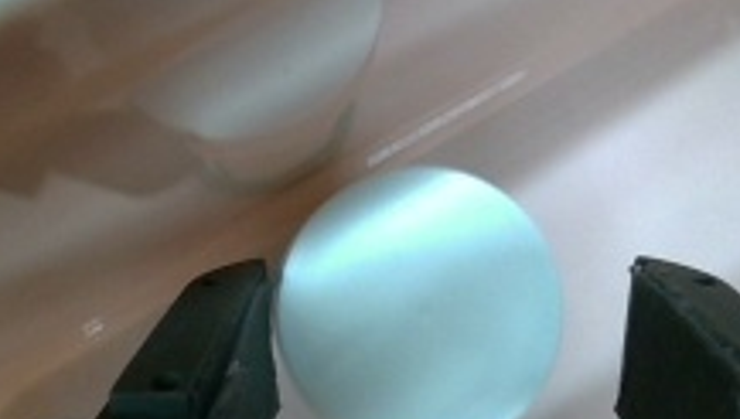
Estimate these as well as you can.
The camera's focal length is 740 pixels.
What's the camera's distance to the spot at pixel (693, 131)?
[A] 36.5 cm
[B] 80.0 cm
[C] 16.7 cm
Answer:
C
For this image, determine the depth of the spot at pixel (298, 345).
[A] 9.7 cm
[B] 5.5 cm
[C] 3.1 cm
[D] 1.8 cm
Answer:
A
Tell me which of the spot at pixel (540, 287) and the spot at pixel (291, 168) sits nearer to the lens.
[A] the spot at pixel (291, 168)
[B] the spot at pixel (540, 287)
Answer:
B
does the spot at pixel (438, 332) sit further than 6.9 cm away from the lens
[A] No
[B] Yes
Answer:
B
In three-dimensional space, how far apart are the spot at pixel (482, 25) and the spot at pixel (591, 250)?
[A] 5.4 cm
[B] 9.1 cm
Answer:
A
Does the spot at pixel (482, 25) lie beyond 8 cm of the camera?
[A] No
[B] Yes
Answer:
B
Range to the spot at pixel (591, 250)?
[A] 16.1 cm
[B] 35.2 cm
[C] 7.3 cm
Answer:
A
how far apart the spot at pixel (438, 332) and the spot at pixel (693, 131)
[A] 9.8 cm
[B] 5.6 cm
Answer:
A
